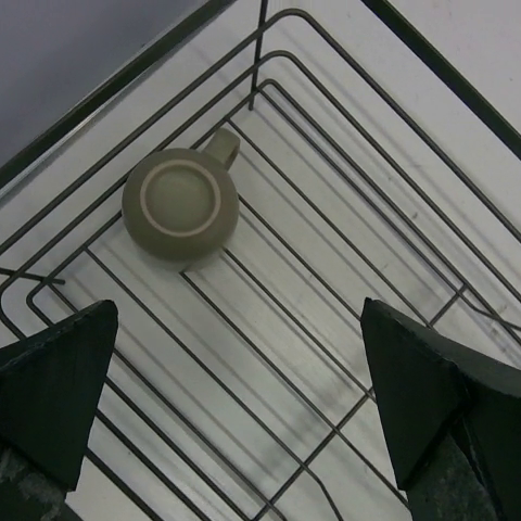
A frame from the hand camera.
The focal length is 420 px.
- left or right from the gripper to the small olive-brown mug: Left.
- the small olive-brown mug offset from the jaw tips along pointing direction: 8.4 cm.
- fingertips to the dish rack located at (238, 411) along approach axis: 3.3 cm.
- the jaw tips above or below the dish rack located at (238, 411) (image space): Above.
